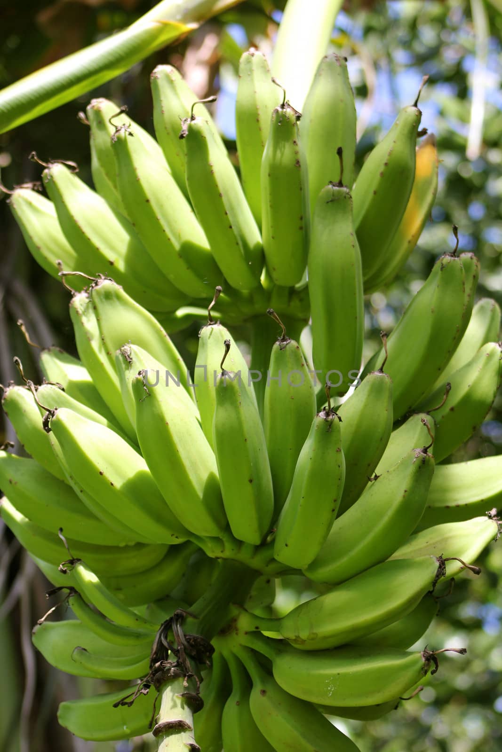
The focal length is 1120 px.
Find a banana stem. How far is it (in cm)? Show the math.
Position in the image: (219, 599)
Edges: (193, 633), (245, 565)
Size in pixels = √((245 − 193)² + (633 − 565)²) = 86 px
Real size ≈ 5.4 cm
Depth = focal length × real size ÷ size in pixels = 1120 × 5.4 ÷ 86 = 70.3 cm
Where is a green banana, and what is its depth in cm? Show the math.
Position in the image: (336, 287)
Edges: (338, 152), (340, 393)
Size in pixels = √((340 − 338)² + (393 − 152)²) = 241 px
Real size ≈ 15.7 cm
Depth = focal length × real size ÷ size in pixels = 1120 × 15.7 ÷ 241 = 73.0 cm
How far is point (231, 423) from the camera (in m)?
0.651
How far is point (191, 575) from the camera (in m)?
0.762
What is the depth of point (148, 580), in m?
0.751
